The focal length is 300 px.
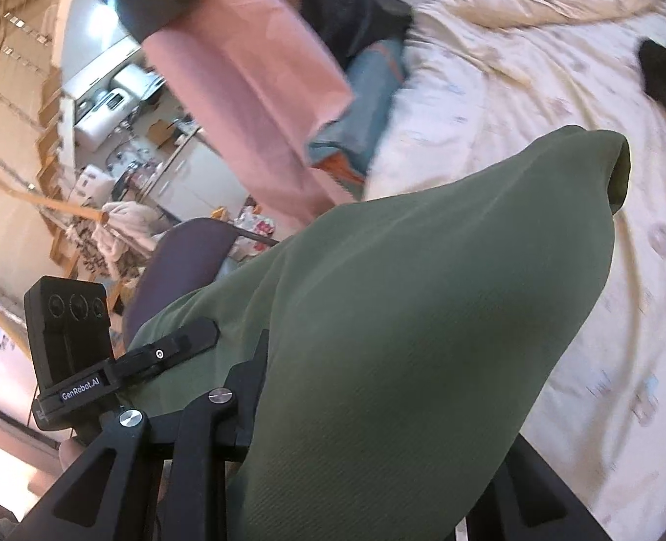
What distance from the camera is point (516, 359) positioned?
0.214 ft

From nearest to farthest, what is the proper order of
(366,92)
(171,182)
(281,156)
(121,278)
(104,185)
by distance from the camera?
(366,92) → (281,156) → (121,278) → (104,185) → (171,182)

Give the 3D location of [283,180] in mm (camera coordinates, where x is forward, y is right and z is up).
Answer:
(732, -123, 227)

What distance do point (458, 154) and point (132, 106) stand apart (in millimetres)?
2951

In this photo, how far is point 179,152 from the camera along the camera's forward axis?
7.122ft

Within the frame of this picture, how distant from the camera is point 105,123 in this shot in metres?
1.866

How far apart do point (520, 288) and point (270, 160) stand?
717 millimetres

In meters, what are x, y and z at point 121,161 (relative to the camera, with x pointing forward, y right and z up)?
(2.116, -1.912, 0.993)

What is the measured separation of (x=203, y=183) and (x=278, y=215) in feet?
5.824

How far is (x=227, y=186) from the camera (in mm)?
2362

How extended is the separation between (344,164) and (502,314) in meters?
0.445

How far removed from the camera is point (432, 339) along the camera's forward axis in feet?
0.212

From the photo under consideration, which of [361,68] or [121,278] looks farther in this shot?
[121,278]

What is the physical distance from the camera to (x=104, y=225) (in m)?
1.007

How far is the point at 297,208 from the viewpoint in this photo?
31.66 inches

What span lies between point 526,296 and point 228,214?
2.346 metres

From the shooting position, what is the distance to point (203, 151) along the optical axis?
2273mm

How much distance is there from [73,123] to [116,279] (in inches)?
68.57

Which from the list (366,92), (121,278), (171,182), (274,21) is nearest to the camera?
(274,21)

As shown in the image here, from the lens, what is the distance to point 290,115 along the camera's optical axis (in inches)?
24.53

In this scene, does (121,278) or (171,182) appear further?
(171,182)

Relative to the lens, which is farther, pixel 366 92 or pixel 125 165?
pixel 125 165

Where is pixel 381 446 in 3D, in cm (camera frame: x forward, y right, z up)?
(5.5, 1.1, -3.7)
